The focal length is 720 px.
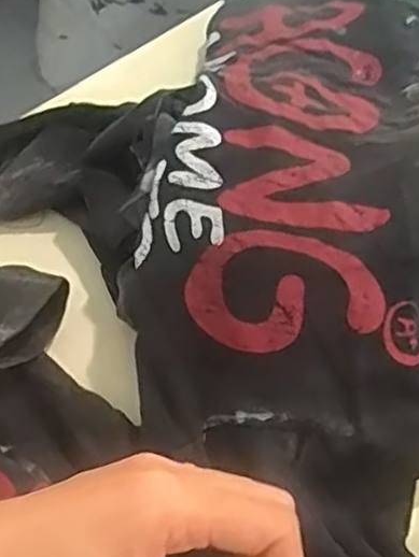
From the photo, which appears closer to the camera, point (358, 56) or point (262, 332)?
point (262, 332)

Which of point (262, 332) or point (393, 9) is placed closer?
point (262, 332)

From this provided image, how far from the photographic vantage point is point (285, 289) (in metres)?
0.428

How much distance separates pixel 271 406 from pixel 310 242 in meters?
0.100

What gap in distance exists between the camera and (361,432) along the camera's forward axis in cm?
43.7

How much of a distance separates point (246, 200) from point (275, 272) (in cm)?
5.0

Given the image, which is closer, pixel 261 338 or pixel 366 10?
pixel 261 338

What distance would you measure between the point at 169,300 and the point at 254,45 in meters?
0.237

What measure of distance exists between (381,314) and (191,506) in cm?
24.0

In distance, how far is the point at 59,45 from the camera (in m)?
1.484

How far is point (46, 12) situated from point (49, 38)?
0.175ft

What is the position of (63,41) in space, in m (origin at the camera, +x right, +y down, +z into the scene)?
(-0.304, -0.489, 1.481)

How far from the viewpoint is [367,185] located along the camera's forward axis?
0.455 meters

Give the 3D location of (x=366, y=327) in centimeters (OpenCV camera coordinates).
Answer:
(9.1, 2.9, 42.9)

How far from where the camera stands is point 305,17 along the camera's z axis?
594 millimetres

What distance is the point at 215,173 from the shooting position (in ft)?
1.503

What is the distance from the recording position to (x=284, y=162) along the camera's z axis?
1.507 feet

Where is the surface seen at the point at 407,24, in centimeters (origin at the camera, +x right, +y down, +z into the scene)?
(14.6, -18.8, 55.6)

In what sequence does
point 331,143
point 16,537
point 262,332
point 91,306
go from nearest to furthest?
point 16,537 < point 262,332 < point 331,143 < point 91,306

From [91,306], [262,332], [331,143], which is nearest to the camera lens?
[262,332]

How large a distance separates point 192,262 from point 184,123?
0.304ft

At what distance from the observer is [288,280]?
42.9 cm

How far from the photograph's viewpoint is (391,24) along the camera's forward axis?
0.562 metres
